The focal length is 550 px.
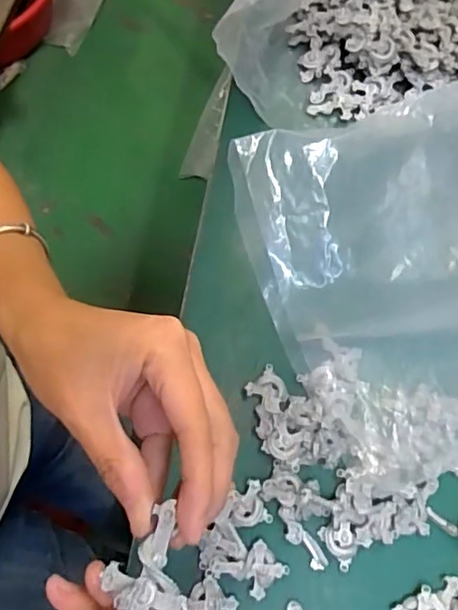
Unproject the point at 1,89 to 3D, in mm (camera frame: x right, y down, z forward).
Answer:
(-572, -549, 1297)

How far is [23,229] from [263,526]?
25.4 centimetres

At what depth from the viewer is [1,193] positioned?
0.367m

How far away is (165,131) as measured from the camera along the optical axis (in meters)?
1.282

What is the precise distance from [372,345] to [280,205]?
0.486 feet

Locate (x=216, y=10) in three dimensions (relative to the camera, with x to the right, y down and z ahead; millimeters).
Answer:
(-34, -775, 1371)

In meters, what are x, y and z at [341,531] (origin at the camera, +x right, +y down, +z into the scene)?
(0.074, 0.150, 0.401)

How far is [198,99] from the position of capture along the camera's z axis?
127.8 cm

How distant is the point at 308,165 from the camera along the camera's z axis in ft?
1.055

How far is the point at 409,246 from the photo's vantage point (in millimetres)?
336

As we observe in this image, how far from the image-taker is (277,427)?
40.9 centimetres

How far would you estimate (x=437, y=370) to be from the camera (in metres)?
0.425

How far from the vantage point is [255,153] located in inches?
12.79

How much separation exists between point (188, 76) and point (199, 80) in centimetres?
3.5

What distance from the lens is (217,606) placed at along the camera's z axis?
1.233ft
